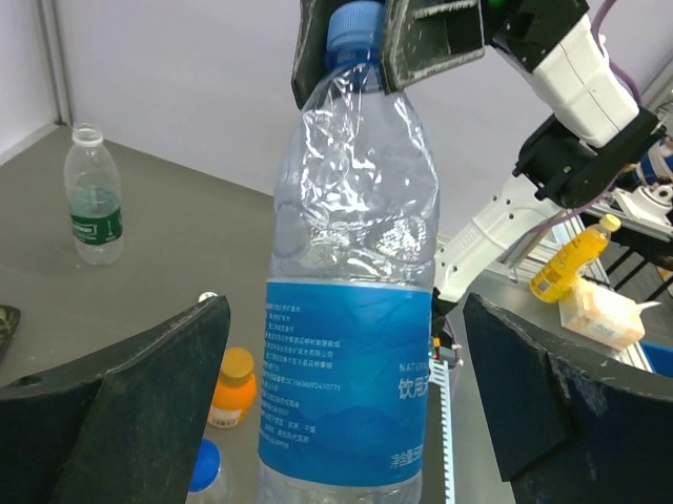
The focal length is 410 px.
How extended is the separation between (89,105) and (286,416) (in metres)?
0.935

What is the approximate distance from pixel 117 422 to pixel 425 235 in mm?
108

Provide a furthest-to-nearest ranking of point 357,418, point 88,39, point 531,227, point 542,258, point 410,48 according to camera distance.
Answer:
point 542,258 > point 88,39 > point 531,227 > point 410,48 > point 357,418

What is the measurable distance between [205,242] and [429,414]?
0.468m

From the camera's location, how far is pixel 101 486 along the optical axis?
76 mm

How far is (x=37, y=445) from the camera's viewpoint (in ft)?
0.196

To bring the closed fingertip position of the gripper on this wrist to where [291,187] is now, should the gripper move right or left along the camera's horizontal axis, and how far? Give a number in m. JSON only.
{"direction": "left", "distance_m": 0.019}

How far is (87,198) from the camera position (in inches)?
21.07

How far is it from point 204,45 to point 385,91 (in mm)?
708

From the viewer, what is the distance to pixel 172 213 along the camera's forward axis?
0.747m

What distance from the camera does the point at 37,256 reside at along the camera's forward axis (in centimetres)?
60.3

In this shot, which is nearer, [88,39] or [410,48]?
[410,48]

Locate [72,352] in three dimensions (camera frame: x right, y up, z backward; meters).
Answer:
(-0.345, -0.127, -0.519)

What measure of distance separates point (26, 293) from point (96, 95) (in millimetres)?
462

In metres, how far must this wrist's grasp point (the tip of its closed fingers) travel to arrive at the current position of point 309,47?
0.107

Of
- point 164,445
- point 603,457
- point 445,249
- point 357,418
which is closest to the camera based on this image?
point 603,457

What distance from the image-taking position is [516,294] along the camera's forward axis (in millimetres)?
884

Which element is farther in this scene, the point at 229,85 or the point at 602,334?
the point at 602,334

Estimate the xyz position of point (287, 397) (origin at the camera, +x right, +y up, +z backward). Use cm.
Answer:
(-1.8, -4.8, -13.6)

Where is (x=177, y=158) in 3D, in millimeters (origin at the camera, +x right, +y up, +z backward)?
(-356, 205, -883)

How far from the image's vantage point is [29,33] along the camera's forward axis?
719mm

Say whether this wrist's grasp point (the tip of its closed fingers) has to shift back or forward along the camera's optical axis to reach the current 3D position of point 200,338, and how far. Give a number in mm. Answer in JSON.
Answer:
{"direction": "back", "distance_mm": 27}

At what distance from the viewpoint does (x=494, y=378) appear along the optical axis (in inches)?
4.68

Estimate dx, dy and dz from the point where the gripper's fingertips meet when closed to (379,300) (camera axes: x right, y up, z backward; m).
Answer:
(0.011, 0.004, 0.017)

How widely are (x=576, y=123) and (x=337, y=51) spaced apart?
0.343 metres

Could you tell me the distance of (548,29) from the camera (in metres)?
0.293

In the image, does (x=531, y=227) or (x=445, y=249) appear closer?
(x=531, y=227)
